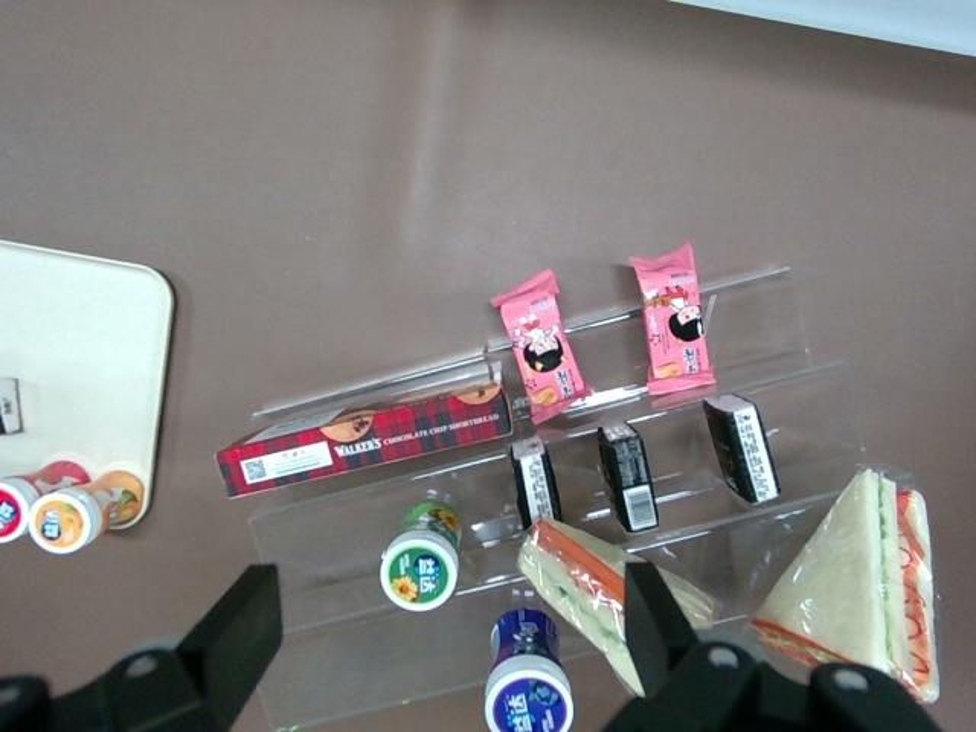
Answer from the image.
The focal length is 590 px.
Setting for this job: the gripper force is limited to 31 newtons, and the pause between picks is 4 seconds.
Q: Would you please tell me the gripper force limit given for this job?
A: The gripper force is limited to 31 newtons.
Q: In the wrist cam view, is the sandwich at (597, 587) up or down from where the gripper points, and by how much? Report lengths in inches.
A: down by 4.7 inches
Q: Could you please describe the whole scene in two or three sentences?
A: A clear tiered display rack stands on a brownish surface, holding packaged snacks, small black boxes, white-lidded bottles and wrapped sandwiches. To the left is part of a white tray with two more bottles and a small item on it. Black gripper parts are visible along the bottom edge.
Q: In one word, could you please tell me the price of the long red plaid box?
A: Unknown
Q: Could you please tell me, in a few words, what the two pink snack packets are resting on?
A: The clear tiered rack
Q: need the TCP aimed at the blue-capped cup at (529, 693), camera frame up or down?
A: down
